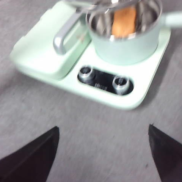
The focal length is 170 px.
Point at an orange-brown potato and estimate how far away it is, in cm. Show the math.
Pixel: (124, 21)
Edge pixels: (113, 20), (135, 22)
Apparent size = √((135 - 113)² + (22 - 20)²) = 22 px
Actual size ≈ 4.5 cm
Distance from the camera = focal length × actual size / apparent size = 170 × 4.5 / 22 = 34.8 cm
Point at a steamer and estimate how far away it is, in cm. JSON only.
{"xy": [125, 49], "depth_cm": 34.0}
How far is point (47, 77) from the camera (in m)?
0.404
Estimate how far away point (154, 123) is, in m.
0.361
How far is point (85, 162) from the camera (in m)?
0.347
